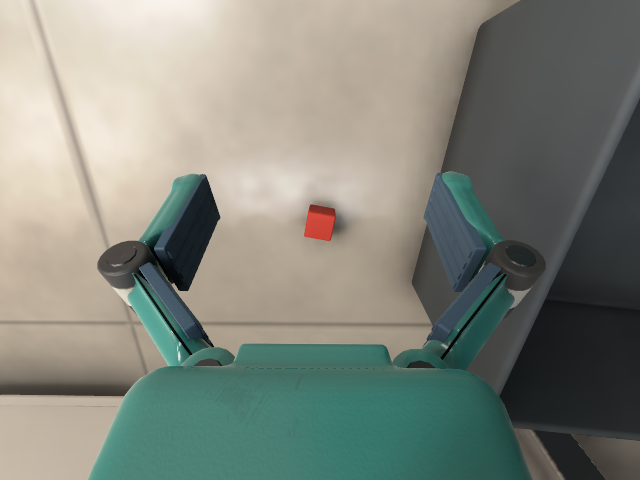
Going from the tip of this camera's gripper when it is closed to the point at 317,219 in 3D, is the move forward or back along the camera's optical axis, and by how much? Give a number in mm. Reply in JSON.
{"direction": "forward", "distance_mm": 205}

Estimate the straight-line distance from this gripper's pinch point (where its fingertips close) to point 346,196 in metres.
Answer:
0.231

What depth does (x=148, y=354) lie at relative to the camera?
0.464m

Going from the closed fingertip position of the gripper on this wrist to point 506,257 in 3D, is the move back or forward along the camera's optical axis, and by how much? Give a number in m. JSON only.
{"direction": "back", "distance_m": 0.045}

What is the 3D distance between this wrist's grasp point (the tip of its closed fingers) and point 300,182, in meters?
0.228

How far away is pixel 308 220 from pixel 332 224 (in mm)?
28

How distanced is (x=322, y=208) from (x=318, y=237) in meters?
0.036

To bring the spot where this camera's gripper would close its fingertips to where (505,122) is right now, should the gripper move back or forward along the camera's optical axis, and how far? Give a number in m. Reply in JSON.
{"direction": "forward", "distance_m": 0.093}

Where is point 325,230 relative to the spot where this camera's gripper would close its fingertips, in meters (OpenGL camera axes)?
(0.006, -0.009, -0.209)

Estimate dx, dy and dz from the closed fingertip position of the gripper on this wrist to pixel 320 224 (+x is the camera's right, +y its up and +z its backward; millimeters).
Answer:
(0, -3, -207)

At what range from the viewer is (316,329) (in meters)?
0.437

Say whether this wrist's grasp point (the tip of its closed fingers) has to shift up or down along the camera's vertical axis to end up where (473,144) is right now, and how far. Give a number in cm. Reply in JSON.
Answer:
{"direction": "up", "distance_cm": 6.7}

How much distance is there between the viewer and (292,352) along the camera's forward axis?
0.062 metres

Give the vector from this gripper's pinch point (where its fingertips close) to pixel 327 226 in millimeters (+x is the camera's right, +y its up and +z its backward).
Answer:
(8, -5, -207)

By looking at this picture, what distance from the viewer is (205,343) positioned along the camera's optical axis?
0.082m

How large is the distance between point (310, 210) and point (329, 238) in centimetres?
3.9

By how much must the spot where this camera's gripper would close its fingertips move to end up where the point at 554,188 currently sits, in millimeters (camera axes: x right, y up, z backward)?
(135, 10, -38)

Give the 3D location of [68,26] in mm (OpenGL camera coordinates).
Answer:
(-254, 216, -302)

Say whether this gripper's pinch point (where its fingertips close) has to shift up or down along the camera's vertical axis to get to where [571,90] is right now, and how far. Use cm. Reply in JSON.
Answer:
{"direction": "up", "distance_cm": 6.4}

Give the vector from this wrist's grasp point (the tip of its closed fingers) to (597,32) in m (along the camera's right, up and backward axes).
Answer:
(0.145, 0.088, -0.021)
